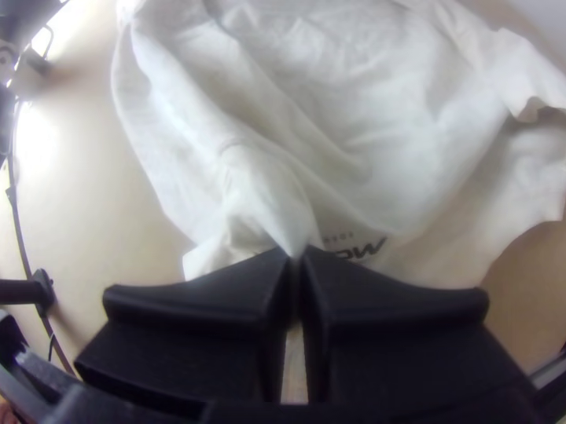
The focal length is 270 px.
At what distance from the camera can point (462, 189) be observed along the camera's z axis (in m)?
0.166

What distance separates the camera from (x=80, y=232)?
0.215 m

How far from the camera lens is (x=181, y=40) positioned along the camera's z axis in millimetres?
193

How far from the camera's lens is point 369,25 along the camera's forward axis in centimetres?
19.8

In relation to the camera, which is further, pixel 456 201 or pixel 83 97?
pixel 83 97

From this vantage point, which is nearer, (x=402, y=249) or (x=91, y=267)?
(x=402, y=249)

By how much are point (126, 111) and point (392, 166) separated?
0.220 meters

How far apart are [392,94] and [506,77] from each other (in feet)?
0.380

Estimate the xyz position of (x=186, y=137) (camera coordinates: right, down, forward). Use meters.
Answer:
(-0.064, -0.047, 0.165)

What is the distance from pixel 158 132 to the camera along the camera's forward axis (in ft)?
0.593

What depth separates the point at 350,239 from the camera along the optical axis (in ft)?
0.534

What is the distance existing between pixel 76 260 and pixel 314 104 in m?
0.271

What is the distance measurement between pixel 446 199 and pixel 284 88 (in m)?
0.148

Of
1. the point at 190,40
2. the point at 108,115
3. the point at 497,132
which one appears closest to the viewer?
the point at 497,132

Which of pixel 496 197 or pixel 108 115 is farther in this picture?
pixel 108 115

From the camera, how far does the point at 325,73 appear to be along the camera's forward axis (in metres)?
0.194

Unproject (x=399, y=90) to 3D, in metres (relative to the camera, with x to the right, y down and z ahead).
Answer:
(0.091, -0.093, 0.182)

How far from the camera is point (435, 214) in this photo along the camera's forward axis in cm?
16.5

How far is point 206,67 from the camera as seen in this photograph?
0.606 ft

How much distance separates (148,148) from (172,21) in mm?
135

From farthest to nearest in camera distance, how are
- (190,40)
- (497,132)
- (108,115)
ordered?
(108,115), (190,40), (497,132)

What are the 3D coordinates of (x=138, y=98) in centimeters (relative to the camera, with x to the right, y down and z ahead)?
(-12.4, -9.2, 19.0)

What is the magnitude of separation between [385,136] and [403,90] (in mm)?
44
